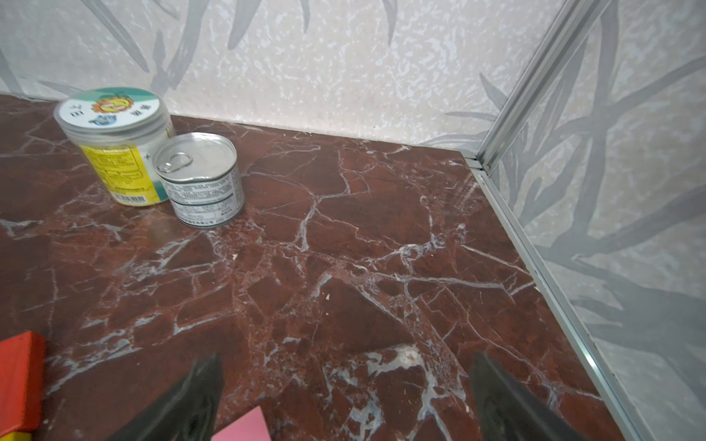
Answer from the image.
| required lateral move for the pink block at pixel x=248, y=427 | left |
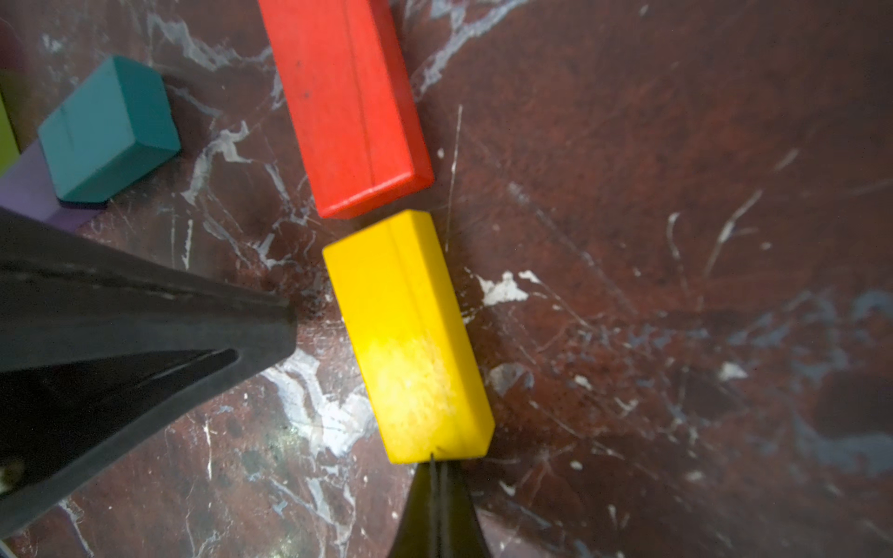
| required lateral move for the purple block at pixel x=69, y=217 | left |
